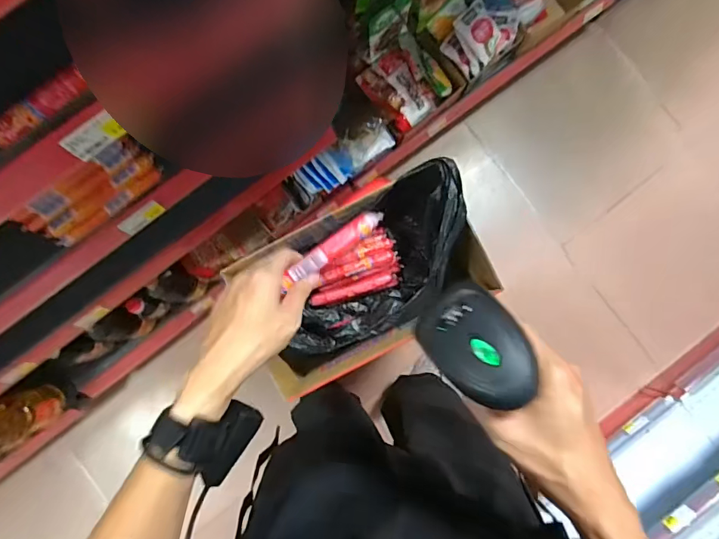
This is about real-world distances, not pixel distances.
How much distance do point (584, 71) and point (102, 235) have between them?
1312 mm

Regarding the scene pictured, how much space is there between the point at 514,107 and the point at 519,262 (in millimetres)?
456

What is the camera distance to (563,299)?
53.84 inches

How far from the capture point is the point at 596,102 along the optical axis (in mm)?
1304

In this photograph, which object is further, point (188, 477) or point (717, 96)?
point (717, 96)

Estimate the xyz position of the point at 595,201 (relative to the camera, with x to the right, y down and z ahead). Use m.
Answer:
(0.672, -0.194, 1.316)

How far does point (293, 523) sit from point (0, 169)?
39.4cm

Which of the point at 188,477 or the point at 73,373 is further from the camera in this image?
the point at 73,373

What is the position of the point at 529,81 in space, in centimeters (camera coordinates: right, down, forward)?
(49.3, -54.4, 133.9)

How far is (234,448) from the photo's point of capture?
1.328ft

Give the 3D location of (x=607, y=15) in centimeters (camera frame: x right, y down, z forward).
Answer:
(70.3, -71.9, 131.2)

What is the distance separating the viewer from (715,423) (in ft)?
3.901

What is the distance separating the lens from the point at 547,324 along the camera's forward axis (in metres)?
1.401

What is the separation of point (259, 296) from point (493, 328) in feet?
0.666

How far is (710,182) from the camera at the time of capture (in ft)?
4.833

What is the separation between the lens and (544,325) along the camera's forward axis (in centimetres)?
140.3

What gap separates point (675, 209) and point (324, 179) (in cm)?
122.7

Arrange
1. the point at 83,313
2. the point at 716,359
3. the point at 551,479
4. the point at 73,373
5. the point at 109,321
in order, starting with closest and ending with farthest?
the point at 551,479, the point at 83,313, the point at 109,321, the point at 73,373, the point at 716,359

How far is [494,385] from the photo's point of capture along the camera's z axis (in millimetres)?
314

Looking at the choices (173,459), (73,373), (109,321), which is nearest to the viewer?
(173,459)

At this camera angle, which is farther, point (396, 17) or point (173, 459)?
point (396, 17)

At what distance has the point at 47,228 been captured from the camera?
0.570m

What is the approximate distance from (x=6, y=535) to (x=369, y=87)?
1.727 meters
